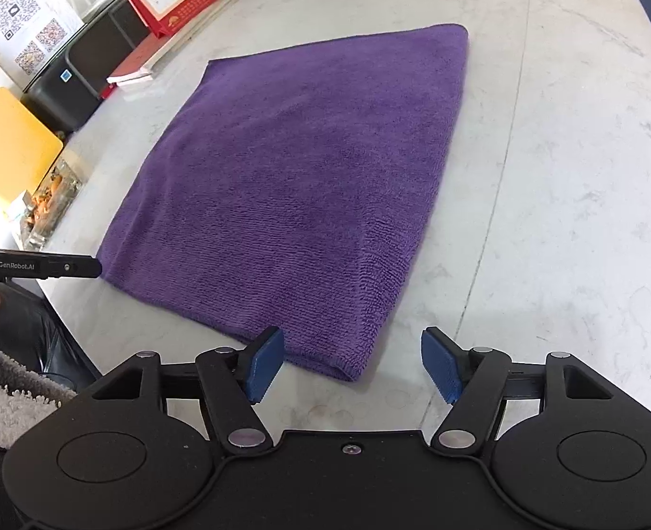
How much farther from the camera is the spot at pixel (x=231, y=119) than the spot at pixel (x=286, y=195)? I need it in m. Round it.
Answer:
0.08 m
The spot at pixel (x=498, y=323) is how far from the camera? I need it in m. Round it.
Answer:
0.17 m
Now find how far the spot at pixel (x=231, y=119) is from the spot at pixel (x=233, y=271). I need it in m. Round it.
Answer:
0.18 m
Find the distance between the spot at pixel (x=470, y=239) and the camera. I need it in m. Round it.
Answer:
0.19 m
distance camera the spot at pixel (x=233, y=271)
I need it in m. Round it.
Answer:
0.25 m
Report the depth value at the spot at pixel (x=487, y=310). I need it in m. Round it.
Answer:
0.17 m
